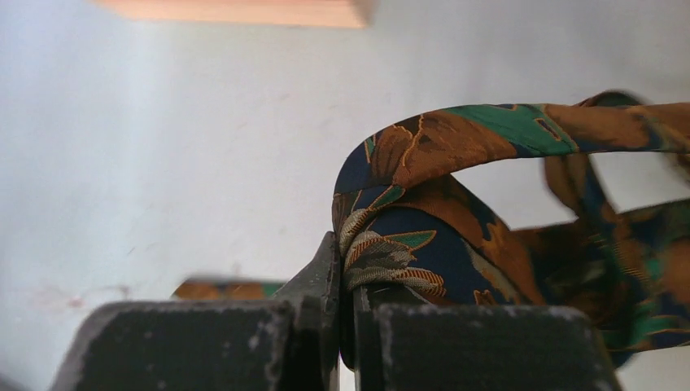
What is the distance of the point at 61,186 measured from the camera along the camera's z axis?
0.461m

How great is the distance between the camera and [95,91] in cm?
43.8

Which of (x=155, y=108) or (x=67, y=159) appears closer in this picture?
(x=155, y=108)

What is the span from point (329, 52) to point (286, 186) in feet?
0.453

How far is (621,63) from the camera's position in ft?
0.876

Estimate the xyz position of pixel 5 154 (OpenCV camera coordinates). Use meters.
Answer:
(-0.490, -0.059, 0.495)

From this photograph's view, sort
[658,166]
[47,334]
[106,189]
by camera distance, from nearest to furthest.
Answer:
[658,166], [106,189], [47,334]

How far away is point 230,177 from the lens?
1.241 feet

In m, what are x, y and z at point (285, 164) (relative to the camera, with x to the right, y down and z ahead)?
(-0.064, -0.032, 0.358)

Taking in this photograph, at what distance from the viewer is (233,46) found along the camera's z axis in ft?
1.228

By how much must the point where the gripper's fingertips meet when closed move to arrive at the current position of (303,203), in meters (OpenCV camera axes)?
(-0.043, -0.011, 0.203)

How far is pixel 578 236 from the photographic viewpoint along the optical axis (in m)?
0.163

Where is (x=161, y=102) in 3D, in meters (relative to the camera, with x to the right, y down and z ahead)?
(-0.217, -0.109, 0.405)

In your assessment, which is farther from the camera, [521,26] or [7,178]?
[7,178]

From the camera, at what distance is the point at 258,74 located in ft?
1.199

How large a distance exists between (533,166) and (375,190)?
0.748 feet

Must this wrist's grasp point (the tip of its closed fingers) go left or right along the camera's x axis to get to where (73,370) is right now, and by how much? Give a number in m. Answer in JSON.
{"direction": "left", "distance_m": 0.024}

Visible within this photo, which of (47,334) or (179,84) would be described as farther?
(47,334)

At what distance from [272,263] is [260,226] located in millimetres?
40

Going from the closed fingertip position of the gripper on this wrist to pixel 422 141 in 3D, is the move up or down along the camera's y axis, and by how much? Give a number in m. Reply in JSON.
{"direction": "up", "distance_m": 0.037}

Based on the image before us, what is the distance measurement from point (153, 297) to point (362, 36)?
1.236 ft

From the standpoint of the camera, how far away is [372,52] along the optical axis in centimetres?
32.8

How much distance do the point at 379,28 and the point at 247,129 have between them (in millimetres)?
167

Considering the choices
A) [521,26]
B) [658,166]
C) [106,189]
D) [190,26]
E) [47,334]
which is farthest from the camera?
[47,334]

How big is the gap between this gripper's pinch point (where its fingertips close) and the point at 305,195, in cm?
20.7

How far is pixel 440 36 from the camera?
308 millimetres

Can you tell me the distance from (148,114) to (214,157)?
4.28 inches
